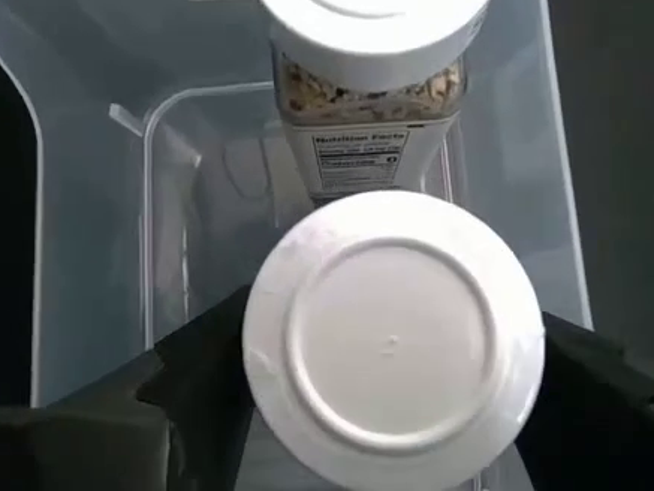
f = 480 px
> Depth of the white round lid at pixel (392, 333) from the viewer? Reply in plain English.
The depth of the white round lid at pixel (392, 333) is 68 mm.
